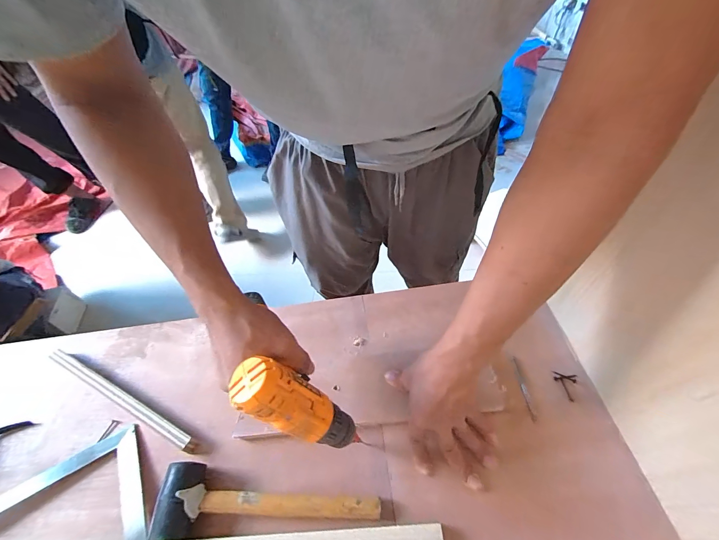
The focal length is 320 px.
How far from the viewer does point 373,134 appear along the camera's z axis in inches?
13.68

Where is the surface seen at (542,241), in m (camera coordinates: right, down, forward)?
(0.160, -0.025, 0.278)

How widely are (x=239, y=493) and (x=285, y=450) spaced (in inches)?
3.28

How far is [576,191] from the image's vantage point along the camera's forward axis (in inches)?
9.93

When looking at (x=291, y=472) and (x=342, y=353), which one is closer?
(x=291, y=472)

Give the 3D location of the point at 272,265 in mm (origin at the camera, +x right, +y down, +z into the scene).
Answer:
(-451, -23, 1643)

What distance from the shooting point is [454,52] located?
9.31 inches

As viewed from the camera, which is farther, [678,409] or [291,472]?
[291,472]

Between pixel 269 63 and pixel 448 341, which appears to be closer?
pixel 269 63

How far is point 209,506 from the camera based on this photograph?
38.8cm

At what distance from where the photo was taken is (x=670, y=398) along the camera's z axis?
35.8 cm

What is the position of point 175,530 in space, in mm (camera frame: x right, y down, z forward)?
(-217, 306, 377)

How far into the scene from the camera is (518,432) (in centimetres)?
44.7

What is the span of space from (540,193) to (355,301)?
0.39 metres

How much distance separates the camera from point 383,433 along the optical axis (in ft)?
1.50

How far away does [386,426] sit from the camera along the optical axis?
46.2 cm

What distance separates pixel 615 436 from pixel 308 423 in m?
0.42

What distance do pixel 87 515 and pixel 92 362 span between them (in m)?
0.24

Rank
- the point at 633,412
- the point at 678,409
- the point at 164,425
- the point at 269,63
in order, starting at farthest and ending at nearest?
1. the point at 164,425
2. the point at 633,412
3. the point at 678,409
4. the point at 269,63

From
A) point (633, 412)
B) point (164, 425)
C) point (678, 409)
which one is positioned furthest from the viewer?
point (164, 425)

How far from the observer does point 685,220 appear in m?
0.30

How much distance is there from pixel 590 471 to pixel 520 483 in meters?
0.09

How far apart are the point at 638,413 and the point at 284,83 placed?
543mm
